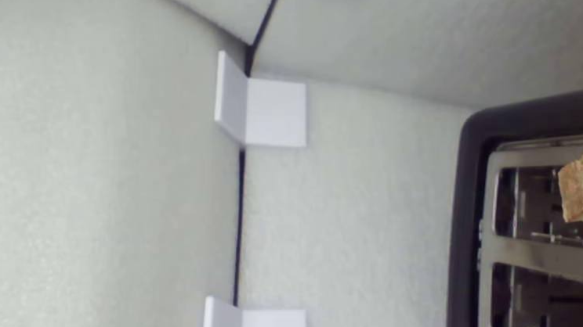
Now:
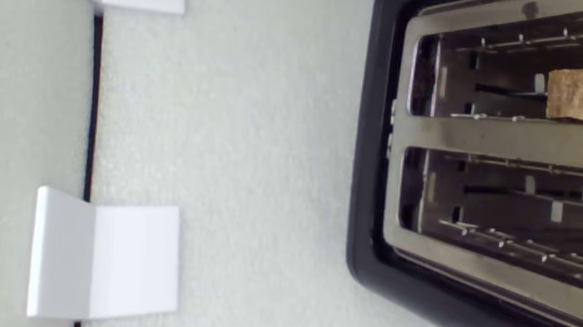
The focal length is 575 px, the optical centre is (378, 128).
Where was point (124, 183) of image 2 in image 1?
[262, 290]
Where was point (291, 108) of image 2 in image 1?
[392, 221]
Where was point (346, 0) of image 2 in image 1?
[436, 124]
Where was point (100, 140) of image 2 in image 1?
[244, 255]
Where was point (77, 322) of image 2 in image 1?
out of view
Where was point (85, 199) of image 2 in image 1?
[234, 304]
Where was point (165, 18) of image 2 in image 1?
[291, 151]
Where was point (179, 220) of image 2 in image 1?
[305, 323]
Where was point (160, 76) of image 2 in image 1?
[288, 200]
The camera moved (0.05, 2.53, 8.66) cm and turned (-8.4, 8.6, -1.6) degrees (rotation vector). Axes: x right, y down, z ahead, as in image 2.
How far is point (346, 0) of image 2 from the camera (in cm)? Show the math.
Match in image 1: (436, 124)
Lens distortion: small
Without the rotation = (436, 124) rotated by (8.4, -8.6, 1.6) degrees = (351, 39)
Parallax in y = 39 − 0 = 39 px
Pixels from centre = 39 − 128 = -89 px
Depth = (focal length × move down − pixels from centre × move ahead) ÷ parallax = (575 × 2.53 − (-89) × 8.66) ÷ 39 = (1454.75 − (-770.74)) ÷ 39 = 2225.49 ÷ 39 = 57.1 cm
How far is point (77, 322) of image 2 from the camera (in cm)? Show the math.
Match in image 1: out of view, so can't triangulate
Depth ≈ 36.3 cm
